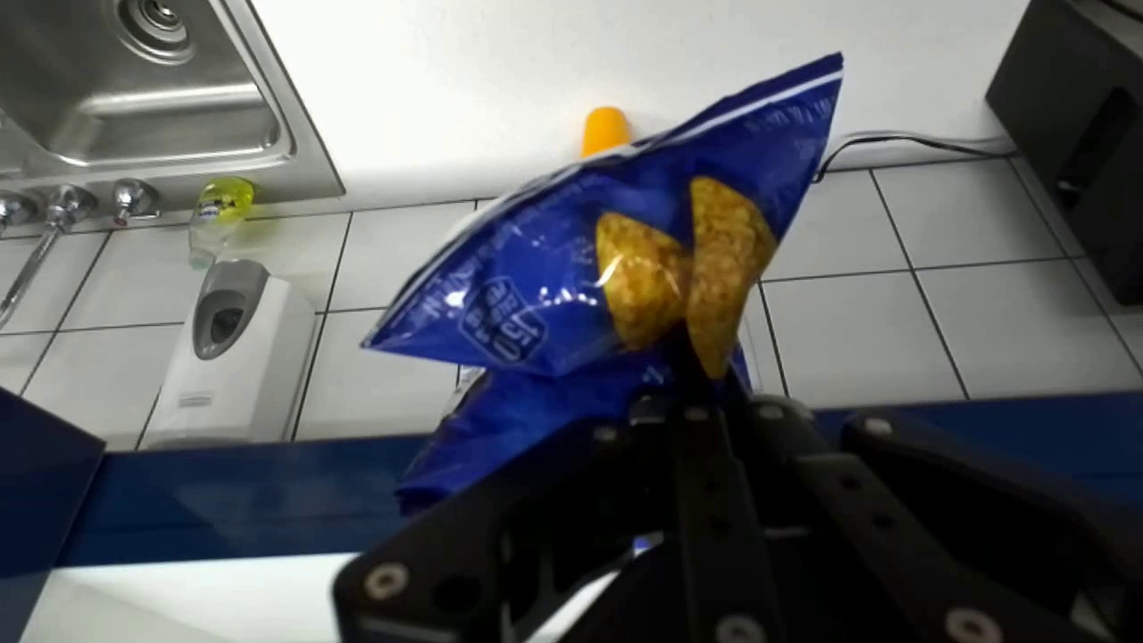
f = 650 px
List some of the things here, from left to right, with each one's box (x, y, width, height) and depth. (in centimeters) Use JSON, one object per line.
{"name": "metal faucet", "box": [0, 185, 96, 144], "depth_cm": 99.4}
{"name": "stainless steel sink", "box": [0, 0, 344, 209], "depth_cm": 99.7}
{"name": "metal faucet", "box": [0, 191, 39, 42], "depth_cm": 100.9}
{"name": "metal faucet", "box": [113, 179, 49, 48], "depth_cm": 98.5}
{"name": "white soap dispenser", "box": [141, 260, 174, 188], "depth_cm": 77.2}
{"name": "clear yellow soap bottle", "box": [189, 177, 65, 93], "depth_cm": 96.2}
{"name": "orange bottle", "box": [581, 106, 49, 51], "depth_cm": 87.3}
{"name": "black microwave", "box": [986, 0, 157, 305], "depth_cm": 73.5}

